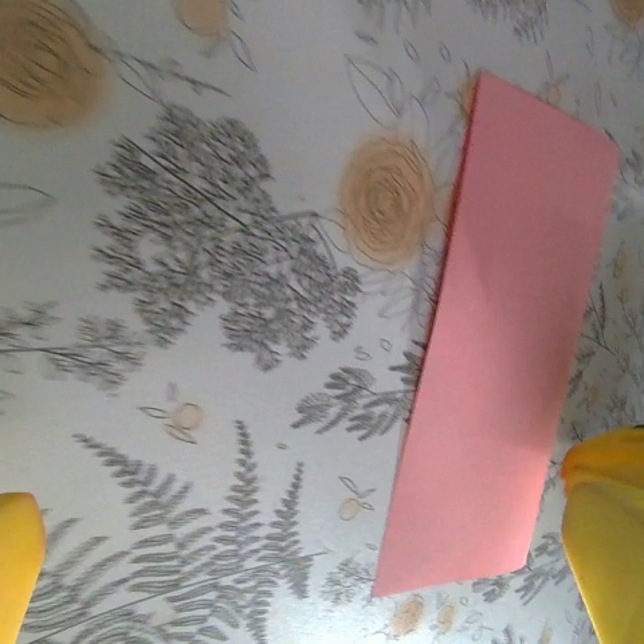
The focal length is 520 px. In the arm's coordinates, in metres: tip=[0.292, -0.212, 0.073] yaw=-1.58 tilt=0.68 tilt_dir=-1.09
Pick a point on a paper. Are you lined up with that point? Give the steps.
Paper: at (509, 334)
Going straight down, the gripper lands at: (178, 428)
Gap right in the picture ≈ 0.145 m
Gap up in the picture ≈ 0.009 m
Picture right, in the arm's axes = (cos(yaw), sin(yaw)) = (cos(-1.58), sin(-1.58)) = (-0.009, -1.000)
Picture up, in the arm's axes = (-sin(yaw), cos(yaw)) = (1.000, -0.009)
Move = gap right × picture right + gap up × picture up = 0.145 × (-0.009, -1.000) + 0.009 × (1.000, -0.009) = (0.008, -0.145) m
New position = tip + move = (0.292, -0.212) + (0.008, -0.145) = (0.300, -0.357) m
Length of the move = √(0.008² + (-0.145)²) = 0.145 m
Lined up (within 0.02 m)? 0.145 ≥ 0.02, so no
